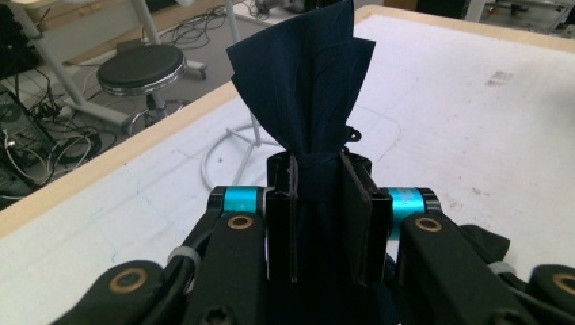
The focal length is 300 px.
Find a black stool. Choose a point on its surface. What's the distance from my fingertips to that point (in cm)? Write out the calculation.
Where the fingertips would meet: pixel (312, 181), depth ≈ 11.4 cm
Black stool: pixel (144, 68), depth ≈ 103.8 cm
Ahead = object depth − fingertip depth = 103.8 − 11.4 = 92.4 cm
Right of the fingertips ≈ -51.7 cm
Down from the fingertips ≈ -34.2 cm
Straight-line distance = √(ahead² + right² + down²) = √(92.4² + (-51.7)² + (-34.2)²) = 111.3 cm
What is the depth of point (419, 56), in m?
0.50
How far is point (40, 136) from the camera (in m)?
1.33
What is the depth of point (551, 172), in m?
0.31
